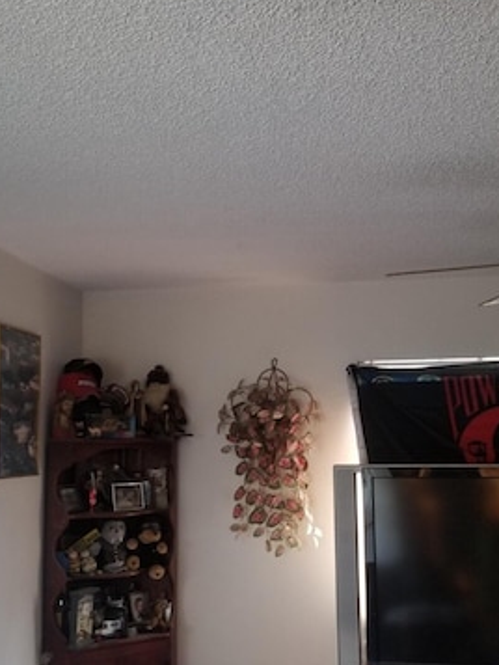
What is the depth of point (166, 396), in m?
4.01
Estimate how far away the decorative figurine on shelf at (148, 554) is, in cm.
388.9
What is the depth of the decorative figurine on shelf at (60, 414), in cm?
374.4
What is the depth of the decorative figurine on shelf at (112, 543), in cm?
383.8
